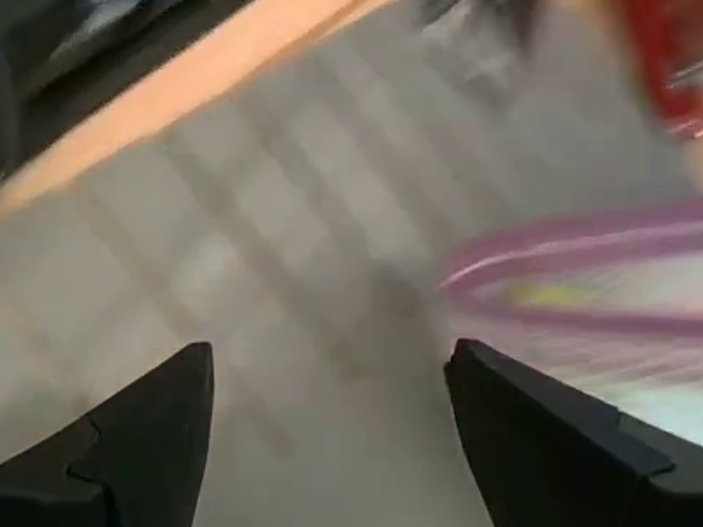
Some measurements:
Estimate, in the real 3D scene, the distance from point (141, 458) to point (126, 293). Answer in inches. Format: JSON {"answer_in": 3.8}
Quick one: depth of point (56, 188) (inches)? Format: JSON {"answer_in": 5.9}
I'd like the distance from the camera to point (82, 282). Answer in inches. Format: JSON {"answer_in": 5.7}
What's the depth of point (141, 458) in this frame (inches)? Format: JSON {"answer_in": 2.5}
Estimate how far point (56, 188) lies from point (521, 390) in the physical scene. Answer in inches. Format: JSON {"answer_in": 5.2}
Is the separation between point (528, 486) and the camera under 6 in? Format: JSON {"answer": true}
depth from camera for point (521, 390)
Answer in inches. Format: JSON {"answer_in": 3.3}
